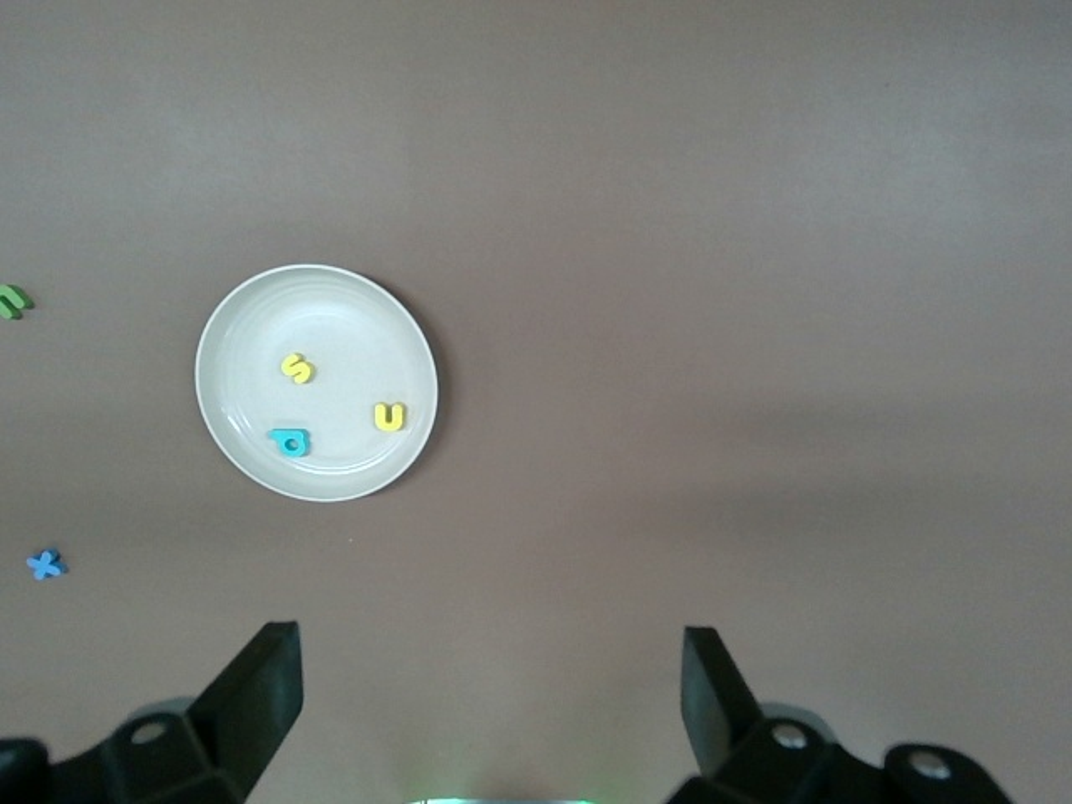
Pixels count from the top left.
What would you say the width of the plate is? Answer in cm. 19.6 cm
